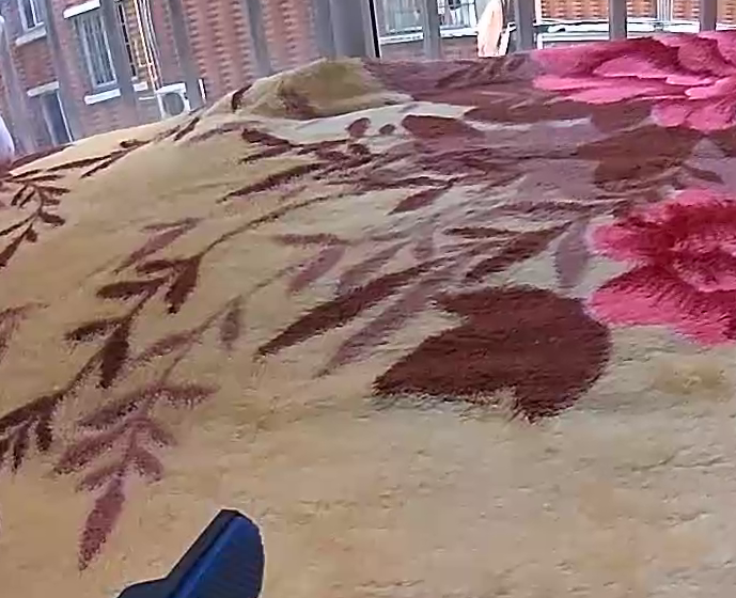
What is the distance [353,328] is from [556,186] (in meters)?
0.176

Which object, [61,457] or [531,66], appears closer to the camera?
[61,457]

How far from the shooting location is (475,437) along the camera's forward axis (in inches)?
10.06

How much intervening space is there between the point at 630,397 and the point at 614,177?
20.3 centimetres

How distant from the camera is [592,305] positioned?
1.002 feet

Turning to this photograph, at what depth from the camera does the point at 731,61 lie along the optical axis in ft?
1.706

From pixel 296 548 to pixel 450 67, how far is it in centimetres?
53.1

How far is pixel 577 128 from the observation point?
18.73 inches

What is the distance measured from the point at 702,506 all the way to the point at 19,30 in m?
1.029

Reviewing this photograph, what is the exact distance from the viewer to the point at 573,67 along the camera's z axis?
58.0cm

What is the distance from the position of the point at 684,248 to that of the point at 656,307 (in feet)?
0.180

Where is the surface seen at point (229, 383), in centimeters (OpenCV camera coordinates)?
(-6.9, 4.0, 31.4)

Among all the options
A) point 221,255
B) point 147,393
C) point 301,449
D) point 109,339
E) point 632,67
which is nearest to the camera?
point 301,449

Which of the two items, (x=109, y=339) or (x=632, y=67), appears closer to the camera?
(x=109, y=339)

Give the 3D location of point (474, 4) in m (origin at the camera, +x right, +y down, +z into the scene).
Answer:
(0.110, -0.345, 0.709)

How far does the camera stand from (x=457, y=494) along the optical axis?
0.228 m

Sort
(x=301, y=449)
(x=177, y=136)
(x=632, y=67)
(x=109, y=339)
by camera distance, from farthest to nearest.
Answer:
(x=177, y=136) → (x=632, y=67) → (x=109, y=339) → (x=301, y=449)

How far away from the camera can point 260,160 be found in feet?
1.742

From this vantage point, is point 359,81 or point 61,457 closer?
point 61,457

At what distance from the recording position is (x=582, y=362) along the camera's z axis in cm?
27.7

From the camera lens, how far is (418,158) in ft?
1.572

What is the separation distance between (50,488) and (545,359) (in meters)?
0.234

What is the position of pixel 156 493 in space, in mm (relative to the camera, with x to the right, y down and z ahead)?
(-90, 77, 253)
